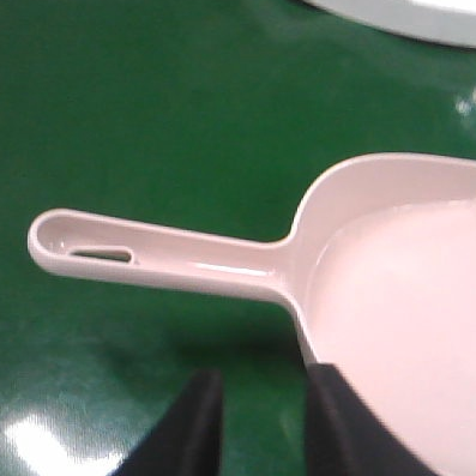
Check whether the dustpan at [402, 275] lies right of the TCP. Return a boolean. True
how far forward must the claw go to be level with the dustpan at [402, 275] Approximately 24.1 cm.
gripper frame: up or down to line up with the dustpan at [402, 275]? Down.
